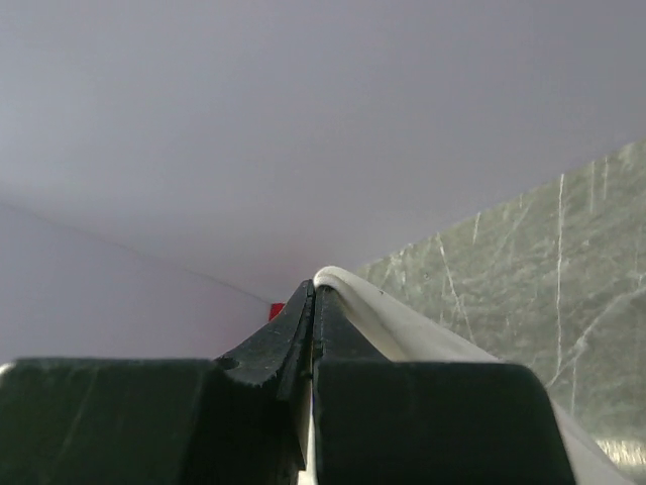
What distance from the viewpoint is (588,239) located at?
0.56 meters

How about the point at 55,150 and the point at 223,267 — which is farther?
the point at 223,267

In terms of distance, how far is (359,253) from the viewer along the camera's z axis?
2.944ft

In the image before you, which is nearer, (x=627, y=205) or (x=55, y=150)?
(x=627, y=205)

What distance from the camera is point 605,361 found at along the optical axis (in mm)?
491

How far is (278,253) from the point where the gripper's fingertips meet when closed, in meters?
0.79

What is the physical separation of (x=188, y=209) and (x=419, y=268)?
1.576ft

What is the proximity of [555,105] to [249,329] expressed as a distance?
889 mm

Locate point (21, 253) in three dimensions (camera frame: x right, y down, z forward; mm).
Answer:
(-634, 25, 805)

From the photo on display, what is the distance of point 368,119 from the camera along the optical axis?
0.58 m

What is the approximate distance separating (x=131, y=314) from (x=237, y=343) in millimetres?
279

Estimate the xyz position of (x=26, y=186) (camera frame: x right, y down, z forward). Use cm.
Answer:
(-59.7, -10.7, 77.1)

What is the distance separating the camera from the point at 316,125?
59.4cm

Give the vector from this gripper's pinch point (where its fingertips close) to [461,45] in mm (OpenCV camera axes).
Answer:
(163, -253, 325)

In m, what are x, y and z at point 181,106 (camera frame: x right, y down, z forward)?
(-0.220, -0.197, 0.581)

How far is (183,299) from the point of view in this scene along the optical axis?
1.00 m

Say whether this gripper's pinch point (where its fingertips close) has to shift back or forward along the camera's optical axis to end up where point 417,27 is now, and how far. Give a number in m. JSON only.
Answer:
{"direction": "forward", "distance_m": 0.309}

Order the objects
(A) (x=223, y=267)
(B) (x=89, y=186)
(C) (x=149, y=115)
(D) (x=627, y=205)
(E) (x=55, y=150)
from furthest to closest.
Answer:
(A) (x=223, y=267)
(B) (x=89, y=186)
(E) (x=55, y=150)
(C) (x=149, y=115)
(D) (x=627, y=205)

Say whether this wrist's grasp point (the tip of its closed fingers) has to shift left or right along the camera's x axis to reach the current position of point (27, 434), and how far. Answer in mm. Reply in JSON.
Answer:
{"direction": "left", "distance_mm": 18}

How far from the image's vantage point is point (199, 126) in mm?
612

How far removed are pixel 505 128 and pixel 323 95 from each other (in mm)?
267

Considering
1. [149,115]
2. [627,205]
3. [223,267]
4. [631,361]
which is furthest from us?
[223,267]

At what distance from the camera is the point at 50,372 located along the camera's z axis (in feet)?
0.11

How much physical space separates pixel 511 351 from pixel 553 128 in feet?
1.08

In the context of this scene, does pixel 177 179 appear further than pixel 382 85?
Yes

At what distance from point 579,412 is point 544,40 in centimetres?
45.3

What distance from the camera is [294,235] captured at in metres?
0.86
